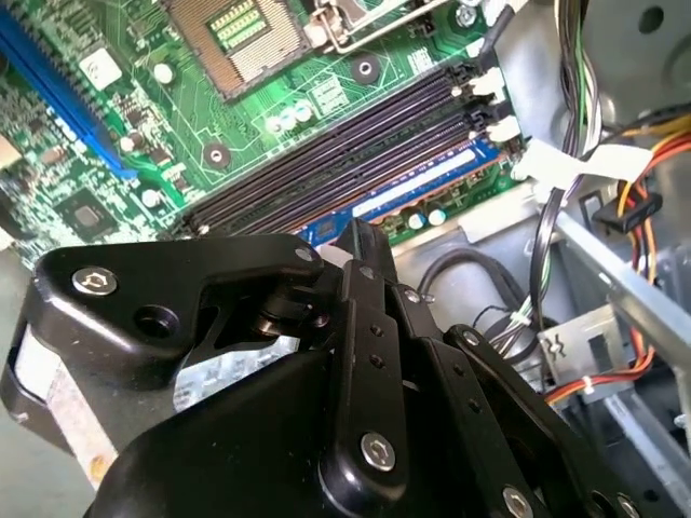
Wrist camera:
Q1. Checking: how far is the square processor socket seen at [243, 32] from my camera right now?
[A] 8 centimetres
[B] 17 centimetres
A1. B

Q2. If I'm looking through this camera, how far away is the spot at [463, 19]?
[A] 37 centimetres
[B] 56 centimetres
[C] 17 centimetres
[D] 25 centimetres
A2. C

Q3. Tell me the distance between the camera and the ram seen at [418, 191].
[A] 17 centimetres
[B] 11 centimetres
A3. A

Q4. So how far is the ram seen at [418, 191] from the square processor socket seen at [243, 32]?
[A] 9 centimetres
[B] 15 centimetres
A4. A

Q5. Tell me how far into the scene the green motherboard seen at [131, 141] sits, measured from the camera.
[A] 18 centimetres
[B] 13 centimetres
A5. A

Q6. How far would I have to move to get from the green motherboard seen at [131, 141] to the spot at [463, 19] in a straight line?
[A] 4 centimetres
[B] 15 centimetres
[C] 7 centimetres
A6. B

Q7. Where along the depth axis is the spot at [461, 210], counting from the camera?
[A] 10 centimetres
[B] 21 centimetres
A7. B

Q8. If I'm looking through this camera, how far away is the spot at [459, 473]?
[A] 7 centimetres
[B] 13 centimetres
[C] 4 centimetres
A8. A

